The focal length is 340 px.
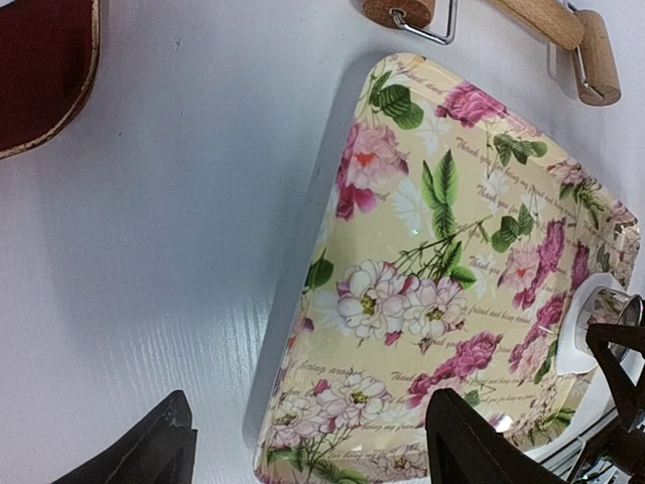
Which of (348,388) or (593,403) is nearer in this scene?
(348,388)

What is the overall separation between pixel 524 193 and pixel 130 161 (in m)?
0.20

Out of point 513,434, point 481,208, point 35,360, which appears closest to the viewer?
point 35,360

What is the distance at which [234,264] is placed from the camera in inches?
5.19

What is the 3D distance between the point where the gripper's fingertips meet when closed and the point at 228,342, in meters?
0.06

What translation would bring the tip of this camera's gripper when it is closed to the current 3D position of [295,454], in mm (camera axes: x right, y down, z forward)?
(-10, 63, 62)

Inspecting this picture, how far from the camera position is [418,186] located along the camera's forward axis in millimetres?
147

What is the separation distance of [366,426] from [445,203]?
0.12 m

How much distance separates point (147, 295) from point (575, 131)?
269 millimetres

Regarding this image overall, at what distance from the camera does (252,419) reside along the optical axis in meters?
0.15

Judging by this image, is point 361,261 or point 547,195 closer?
point 361,261

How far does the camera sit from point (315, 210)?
0.450 feet

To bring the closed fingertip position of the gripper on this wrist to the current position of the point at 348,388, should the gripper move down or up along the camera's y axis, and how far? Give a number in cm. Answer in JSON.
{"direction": "down", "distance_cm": 2.2}

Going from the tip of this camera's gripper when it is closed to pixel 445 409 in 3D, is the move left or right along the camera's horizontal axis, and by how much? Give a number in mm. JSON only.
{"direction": "right", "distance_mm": 36}

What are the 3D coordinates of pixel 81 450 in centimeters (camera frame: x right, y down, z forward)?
(-12.0, 11.0, 12.4)

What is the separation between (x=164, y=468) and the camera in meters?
0.07

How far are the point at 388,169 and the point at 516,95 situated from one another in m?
0.10

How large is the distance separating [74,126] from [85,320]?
78 millimetres

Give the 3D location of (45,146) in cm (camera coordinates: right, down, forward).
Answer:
(-10.4, -3.5, 10.2)

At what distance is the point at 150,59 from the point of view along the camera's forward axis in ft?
0.36

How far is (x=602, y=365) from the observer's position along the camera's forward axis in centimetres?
16.7

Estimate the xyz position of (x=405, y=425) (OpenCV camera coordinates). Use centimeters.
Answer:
(5.3, 10.9, 17.3)

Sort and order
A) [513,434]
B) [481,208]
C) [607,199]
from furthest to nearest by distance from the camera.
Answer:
1. [513,434]
2. [607,199]
3. [481,208]

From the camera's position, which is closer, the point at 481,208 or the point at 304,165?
the point at 304,165

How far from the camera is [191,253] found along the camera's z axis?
0.13m

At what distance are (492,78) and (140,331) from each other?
0.683ft

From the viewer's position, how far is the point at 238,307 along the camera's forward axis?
0.14 meters
